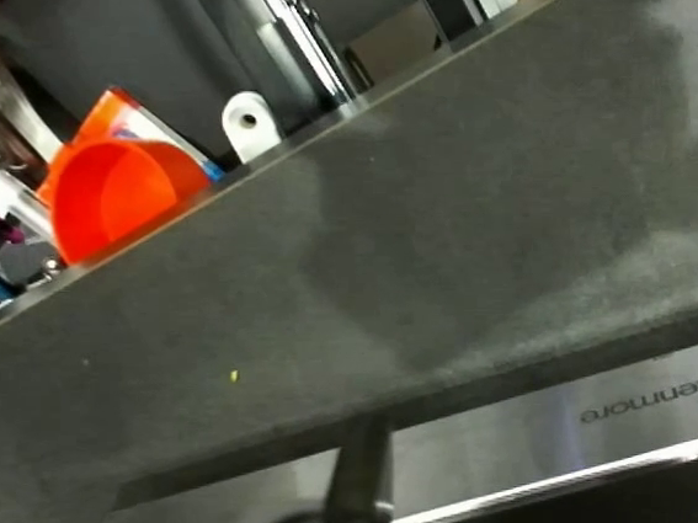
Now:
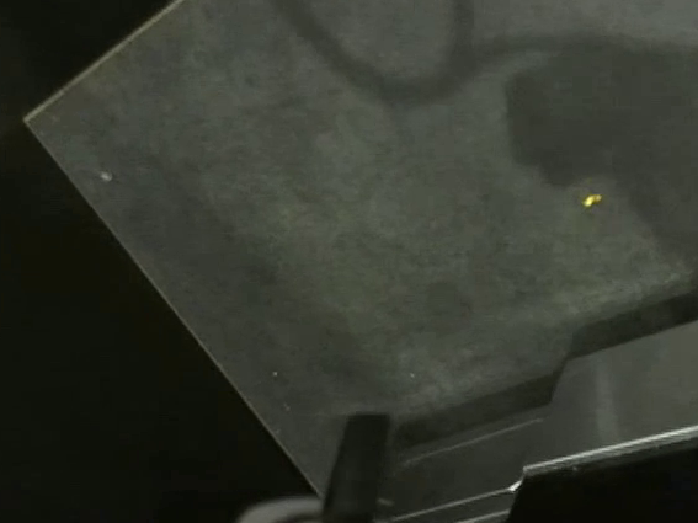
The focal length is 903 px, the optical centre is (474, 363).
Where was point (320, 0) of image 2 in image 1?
out of view
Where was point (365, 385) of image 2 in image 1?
out of view
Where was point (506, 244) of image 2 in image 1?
out of view
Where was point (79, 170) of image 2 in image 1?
out of view
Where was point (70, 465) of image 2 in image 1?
out of view
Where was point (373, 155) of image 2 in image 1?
[30, 513]
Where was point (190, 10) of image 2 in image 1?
out of view
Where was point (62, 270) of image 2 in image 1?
out of view
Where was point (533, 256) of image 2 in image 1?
out of view
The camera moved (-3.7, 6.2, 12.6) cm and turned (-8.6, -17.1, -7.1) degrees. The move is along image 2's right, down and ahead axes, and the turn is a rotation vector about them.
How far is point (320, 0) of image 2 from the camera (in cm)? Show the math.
Same point in image 1: out of view, so can't triangulate
Estimated depth ≈ 30.2 cm
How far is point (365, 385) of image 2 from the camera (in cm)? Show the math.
Same point in image 1: out of view, so can't triangulate
Estimated depth ≈ 40.5 cm
